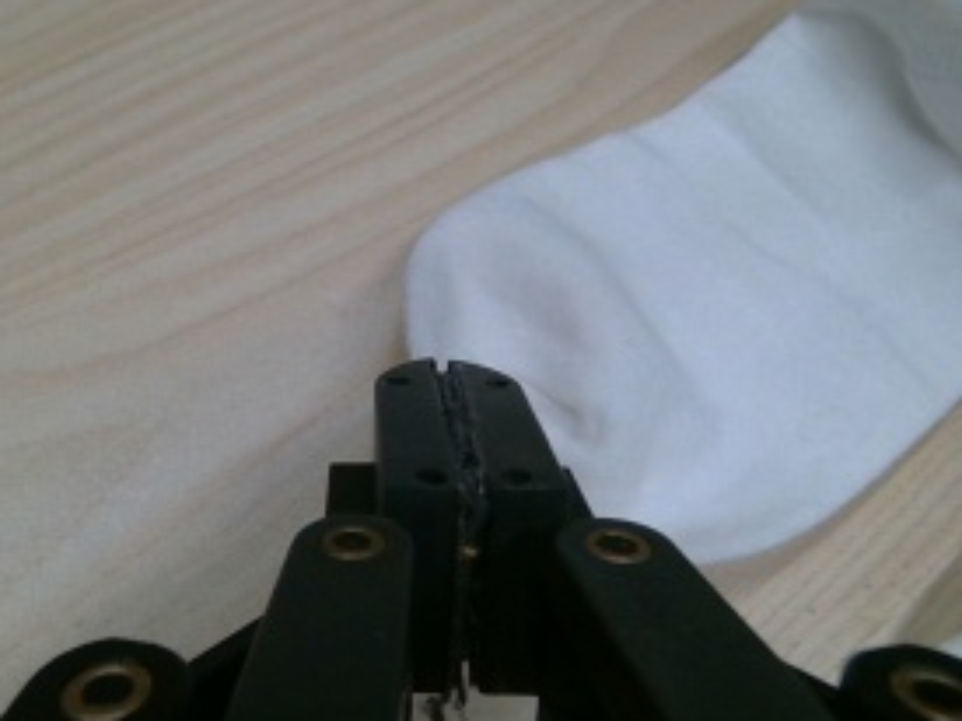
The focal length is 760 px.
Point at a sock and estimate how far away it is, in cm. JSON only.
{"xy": [746, 285], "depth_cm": 14.5}
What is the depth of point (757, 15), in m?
0.185
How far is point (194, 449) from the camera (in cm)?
12.5
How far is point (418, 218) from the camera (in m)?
0.149
